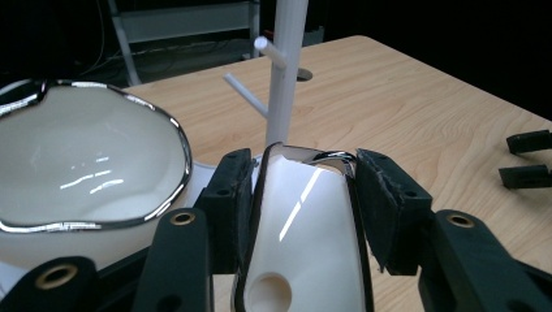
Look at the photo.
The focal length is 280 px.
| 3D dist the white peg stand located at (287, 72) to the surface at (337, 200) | 13 cm |
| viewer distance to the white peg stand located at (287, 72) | 20 cm |
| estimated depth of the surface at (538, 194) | 31 cm |
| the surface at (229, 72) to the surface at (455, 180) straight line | 36 cm |
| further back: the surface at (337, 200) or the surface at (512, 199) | the surface at (512, 199) |
